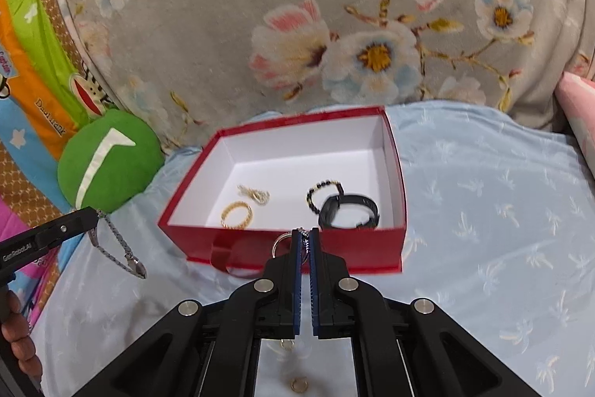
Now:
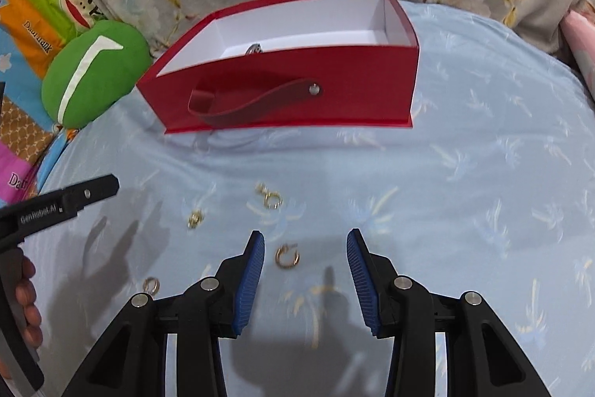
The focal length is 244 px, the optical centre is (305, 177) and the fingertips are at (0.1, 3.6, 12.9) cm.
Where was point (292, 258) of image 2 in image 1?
[302, 386]
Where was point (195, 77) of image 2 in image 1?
[213, 235]
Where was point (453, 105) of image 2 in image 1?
[442, 236]
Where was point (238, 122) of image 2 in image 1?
[253, 266]
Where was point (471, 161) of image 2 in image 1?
[449, 300]
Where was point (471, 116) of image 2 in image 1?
[458, 247]
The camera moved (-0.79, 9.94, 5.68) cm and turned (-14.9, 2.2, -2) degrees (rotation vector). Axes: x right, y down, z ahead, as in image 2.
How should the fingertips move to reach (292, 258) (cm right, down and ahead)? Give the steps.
In image 1: (302, 386)
Lens distortion: too large to triangulate
Depth by eye ≈ 17.2 cm
Right of the camera ≈ -0.9 cm
Down from the camera ≈ 5.9 cm
From the fingertips = (right, down, depth) − fingertips = (-0.9, 5.9, 17.2) − (0.1, 3.6, 12.9) = (-1.0, 2.3, 4.3) cm
Would the fingertips close on that exact spot? no
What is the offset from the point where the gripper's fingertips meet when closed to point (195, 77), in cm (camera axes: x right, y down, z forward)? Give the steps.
In image 1: (213, 235)
Lens distortion: too large to triangulate
Depth by eye ≈ 22.4 cm
Right of the camera ≈ -11.7 cm
Down from the camera ≈ -10.6 cm
From the fingertips = (right, down, depth) − fingertips = (-11.7, -10.6, 22.4) − (0.1, 3.6, 12.9) = (-11.8, -14.2, 9.5) cm
Would the fingertips close on that exact spot? no
